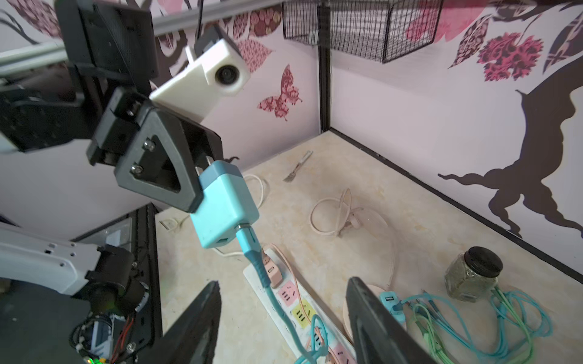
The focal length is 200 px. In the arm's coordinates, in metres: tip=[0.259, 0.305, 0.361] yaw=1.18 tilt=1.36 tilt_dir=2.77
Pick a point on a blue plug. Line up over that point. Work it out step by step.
Blue plug: at (224, 208)
Where the gripper would land: below the picture
Error right in the picture ≈ -0.037 m
Error up in the picture ≈ 0.048 m
Picture right, in the arm's axes = (cos(yaw), sin(yaw)) = (cos(1.18), sin(1.18)) = (0.381, 0.925)
Picture up, in the arm's axes = (-sin(yaw), cos(yaw)) = (-0.925, 0.381)
Move = error right × picture right + error up × picture up = -0.037 × (0.381, 0.925) + 0.048 × (-0.925, 0.381) = (-0.058, -0.016) m
Goal = tip + move = (0.259, 0.305) + (-0.058, -0.016) = (0.201, 0.289) m
Distance to move = √((-0.058)² + (-0.016)²) = 0.060 m
Already lined up (within 0.02 m)? 0.060 ≥ 0.02, so no
